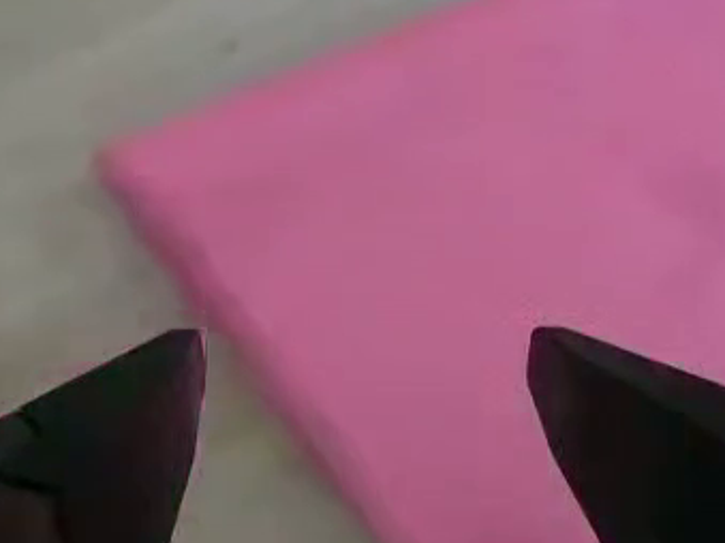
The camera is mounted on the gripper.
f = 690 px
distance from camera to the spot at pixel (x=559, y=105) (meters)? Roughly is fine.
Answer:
0.19 meters.
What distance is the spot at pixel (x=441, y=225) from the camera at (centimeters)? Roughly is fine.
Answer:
17 centimeters.
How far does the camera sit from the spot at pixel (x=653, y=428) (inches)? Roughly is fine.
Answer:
3 inches.
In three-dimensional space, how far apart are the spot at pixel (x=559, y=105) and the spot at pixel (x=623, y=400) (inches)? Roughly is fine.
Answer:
5 inches.
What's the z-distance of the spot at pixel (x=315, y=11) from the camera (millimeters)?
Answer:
174 millimeters.
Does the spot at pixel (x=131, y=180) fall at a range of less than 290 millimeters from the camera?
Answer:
Yes.
